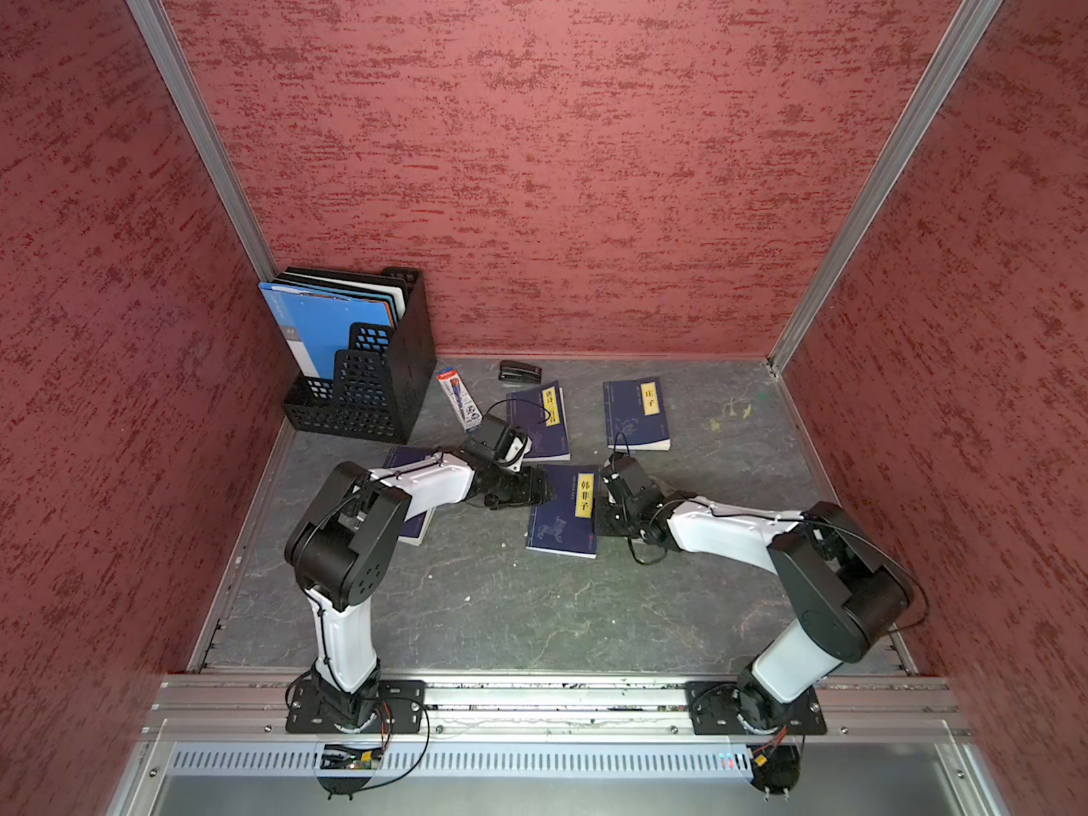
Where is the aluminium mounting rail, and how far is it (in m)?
(855, 708), 0.772 m
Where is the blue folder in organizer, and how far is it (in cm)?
(320, 328), 92.7 cm
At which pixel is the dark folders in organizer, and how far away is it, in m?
(393, 290), 0.917 m
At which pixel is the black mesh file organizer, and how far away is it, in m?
(379, 362), 0.867 m
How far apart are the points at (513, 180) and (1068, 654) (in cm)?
104.3
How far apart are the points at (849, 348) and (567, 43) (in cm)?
79.0
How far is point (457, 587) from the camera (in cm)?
88.0
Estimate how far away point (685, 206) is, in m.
0.952
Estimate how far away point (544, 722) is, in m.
0.747
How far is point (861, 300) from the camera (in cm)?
97.9
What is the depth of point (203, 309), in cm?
87.1
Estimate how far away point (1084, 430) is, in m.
0.592
